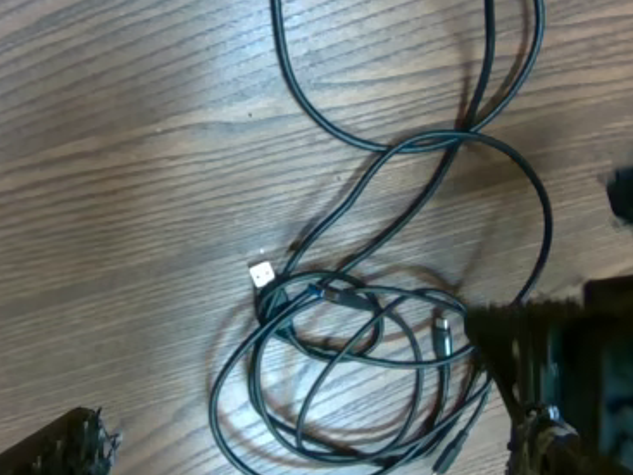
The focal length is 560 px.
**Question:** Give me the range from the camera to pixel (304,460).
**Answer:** Approximately 37.3 cm.

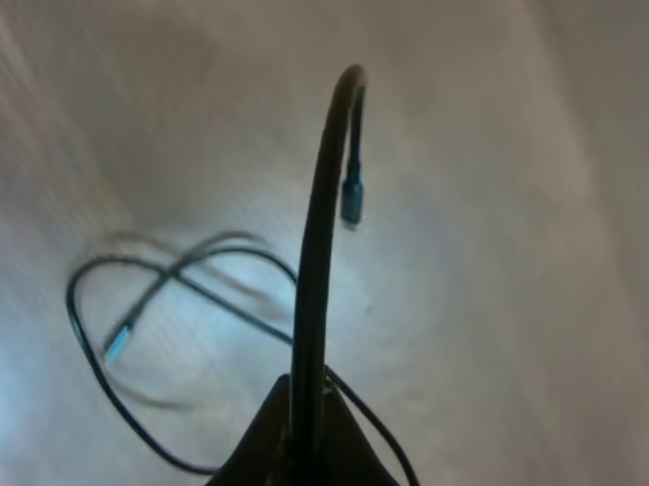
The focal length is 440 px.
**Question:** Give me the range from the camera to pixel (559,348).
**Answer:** Approximately 42.6 cm.

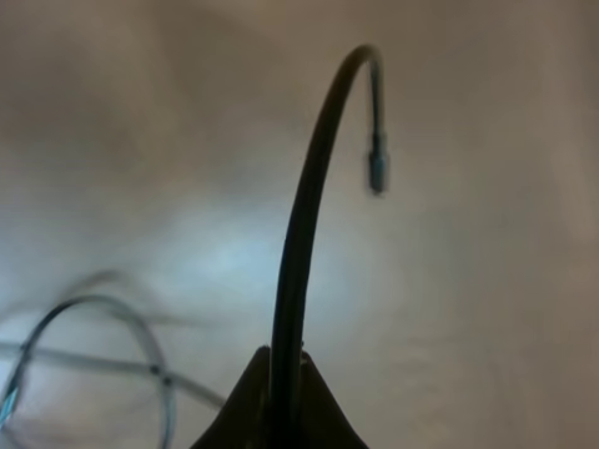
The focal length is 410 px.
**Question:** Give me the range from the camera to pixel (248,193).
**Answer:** Approximately 33.2 cm.

